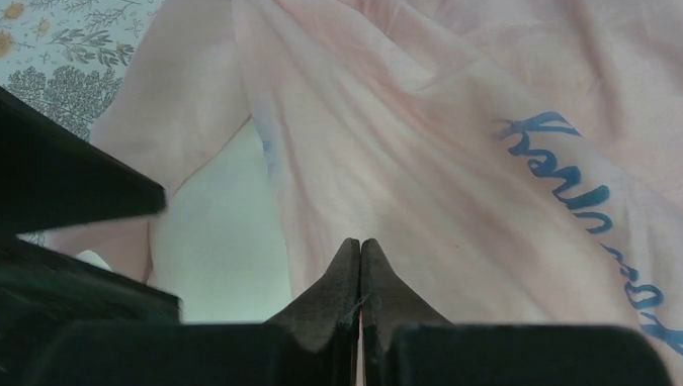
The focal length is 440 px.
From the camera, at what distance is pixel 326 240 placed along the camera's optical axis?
223 millimetres

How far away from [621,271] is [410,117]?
118 mm

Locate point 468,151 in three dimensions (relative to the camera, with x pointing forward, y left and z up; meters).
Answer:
(0.211, -0.063, 0.021)

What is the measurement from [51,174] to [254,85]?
11.4 centimetres

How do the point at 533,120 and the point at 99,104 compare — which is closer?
the point at 533,120

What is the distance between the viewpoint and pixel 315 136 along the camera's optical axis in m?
0.241

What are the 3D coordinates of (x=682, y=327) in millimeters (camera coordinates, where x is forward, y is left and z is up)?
(155, -128, -51)

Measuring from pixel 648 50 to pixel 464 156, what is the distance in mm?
93

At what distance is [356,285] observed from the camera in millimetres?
102

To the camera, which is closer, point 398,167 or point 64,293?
point 64,293

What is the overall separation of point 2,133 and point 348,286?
0.140 meters

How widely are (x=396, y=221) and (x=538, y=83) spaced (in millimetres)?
95

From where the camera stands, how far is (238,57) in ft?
0.837

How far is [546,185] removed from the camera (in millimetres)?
189

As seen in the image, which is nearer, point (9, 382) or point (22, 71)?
point (9, 382)

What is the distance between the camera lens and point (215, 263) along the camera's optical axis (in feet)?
0.754

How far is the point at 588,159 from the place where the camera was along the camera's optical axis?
0.555ft

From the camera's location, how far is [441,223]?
0.693 feet

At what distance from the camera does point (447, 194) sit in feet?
0.701

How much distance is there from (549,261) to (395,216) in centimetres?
7.5

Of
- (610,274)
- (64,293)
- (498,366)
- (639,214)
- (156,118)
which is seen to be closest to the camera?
(498,366)

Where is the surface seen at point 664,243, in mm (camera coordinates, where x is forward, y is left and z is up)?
(158, -122, -19)

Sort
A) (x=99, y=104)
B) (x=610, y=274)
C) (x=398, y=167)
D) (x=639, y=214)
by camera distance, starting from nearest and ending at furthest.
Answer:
(x=639, y=214)
(x=610, y=274)
(x=398, y=167)
(x=99, y=104)
